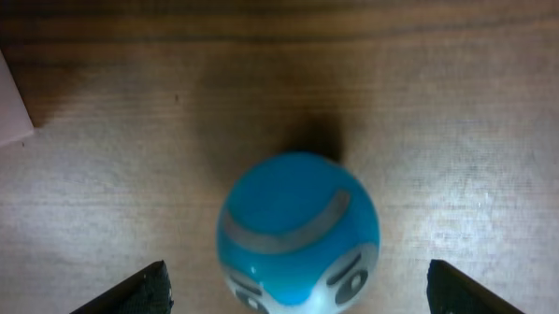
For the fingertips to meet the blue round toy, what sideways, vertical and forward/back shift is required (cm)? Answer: 0.2 cm right; 2.0 cm up; 0.1 cm forward.
